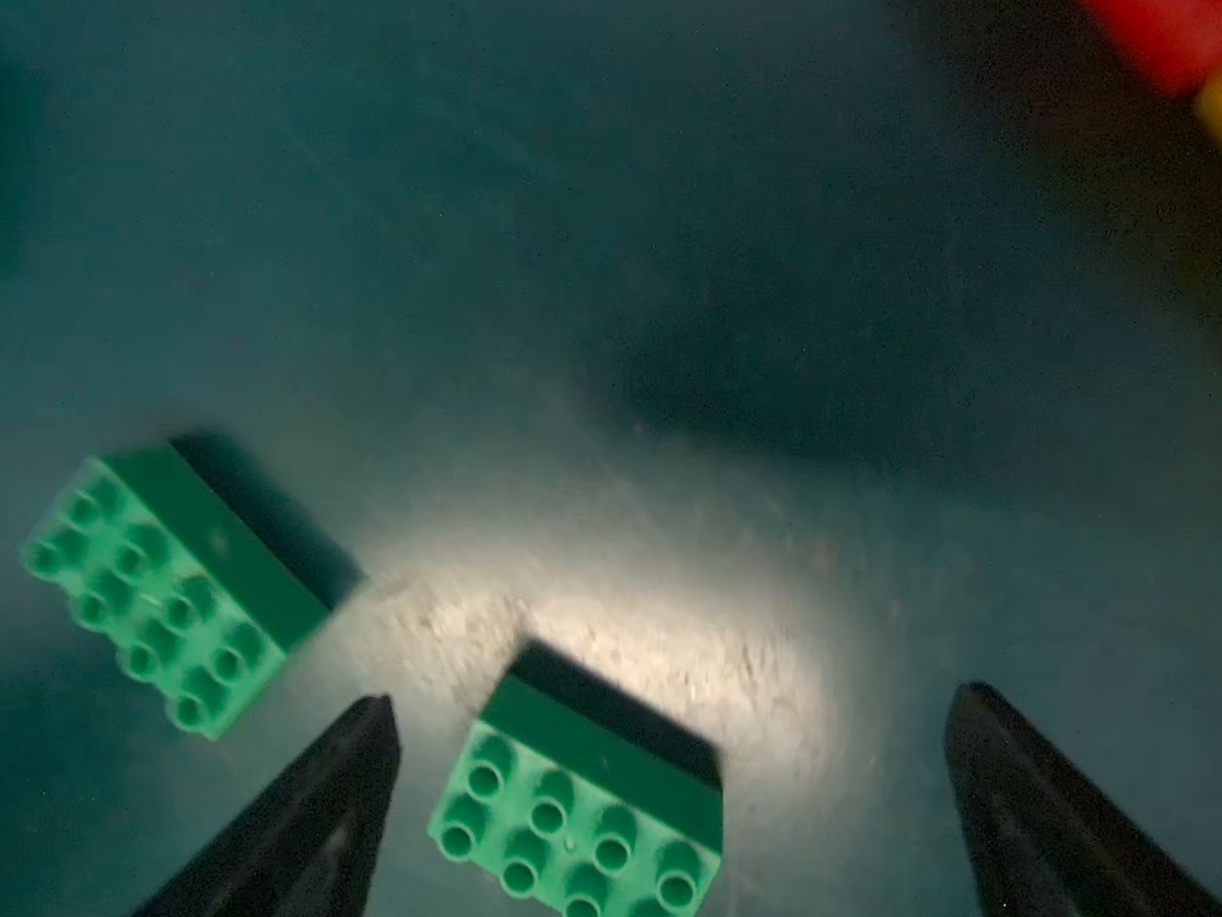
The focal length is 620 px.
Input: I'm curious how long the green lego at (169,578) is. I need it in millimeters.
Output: 65 millimeters
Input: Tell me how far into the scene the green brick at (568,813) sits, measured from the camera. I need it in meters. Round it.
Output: 0.14 meters
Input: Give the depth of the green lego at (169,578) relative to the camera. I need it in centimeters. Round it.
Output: 15 centimeters
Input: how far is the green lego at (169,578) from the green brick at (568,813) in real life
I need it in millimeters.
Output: 111 millimeters
